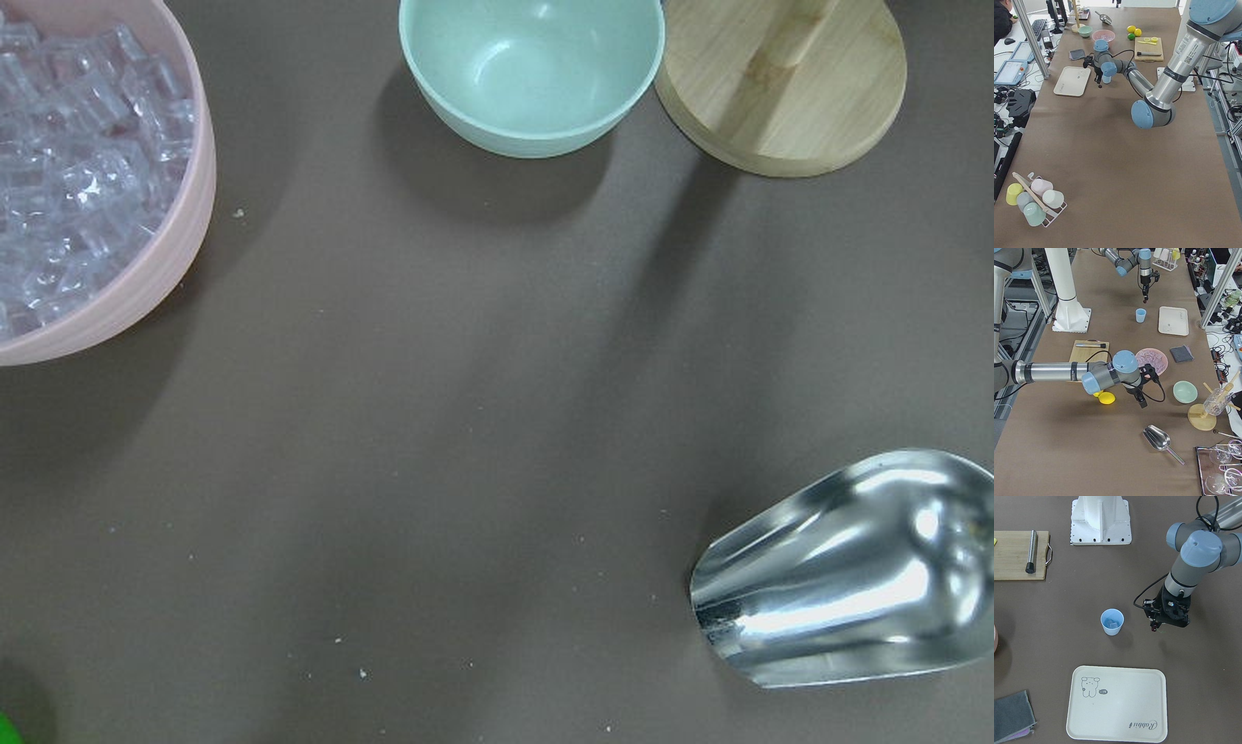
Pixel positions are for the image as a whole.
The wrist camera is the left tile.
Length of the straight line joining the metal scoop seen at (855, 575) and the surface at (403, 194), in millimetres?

about 301 mm

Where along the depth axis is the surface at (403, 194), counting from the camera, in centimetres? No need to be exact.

about 40 cm

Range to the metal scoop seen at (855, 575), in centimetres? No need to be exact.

about 34 cm

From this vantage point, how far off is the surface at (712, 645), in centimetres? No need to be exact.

about 35 cm

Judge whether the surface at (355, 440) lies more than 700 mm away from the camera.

no

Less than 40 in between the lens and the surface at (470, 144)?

yes

